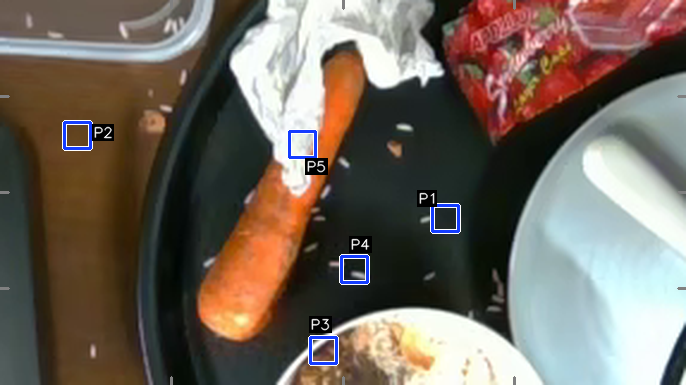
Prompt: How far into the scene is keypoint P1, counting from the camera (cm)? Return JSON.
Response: {"result_cm": 34.4}

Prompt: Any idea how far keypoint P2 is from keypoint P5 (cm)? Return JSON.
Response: {"result_cm": 10.3}

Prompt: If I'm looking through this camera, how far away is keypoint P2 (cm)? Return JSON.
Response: {"result_cm": 33.6}

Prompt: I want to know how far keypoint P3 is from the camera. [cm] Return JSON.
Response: {"result_cm": 31.7}

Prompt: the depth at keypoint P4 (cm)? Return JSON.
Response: {"result_cm": 34.3}

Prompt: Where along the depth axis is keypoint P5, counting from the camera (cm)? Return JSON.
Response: {"result_cm": 30.7}

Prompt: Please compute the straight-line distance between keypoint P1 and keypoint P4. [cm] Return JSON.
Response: {"result_cm": 4.6}

